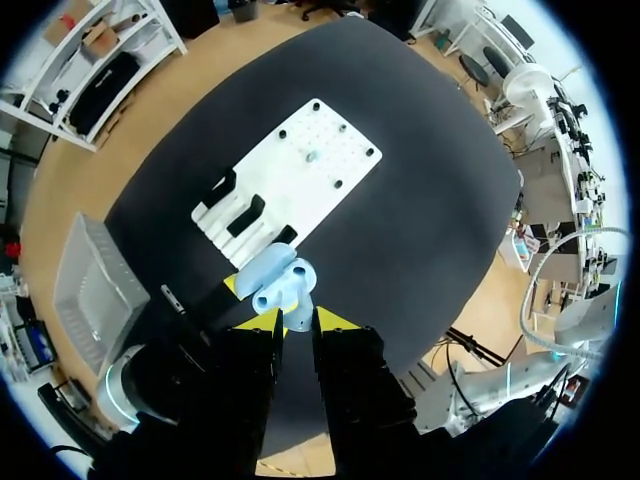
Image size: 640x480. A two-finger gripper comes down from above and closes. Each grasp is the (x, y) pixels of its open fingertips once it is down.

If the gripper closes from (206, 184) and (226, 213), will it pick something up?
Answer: Yes

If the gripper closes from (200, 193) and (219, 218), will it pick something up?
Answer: Yes

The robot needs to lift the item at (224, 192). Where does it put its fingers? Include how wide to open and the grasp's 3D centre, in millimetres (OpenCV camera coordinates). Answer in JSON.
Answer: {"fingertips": [[214, 182], [232, 200]], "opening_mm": 44, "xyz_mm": [-127, -65, 303]}

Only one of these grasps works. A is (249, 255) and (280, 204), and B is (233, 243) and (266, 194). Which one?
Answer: B

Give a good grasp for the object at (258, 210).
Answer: [[239, 208], [258, 228]]

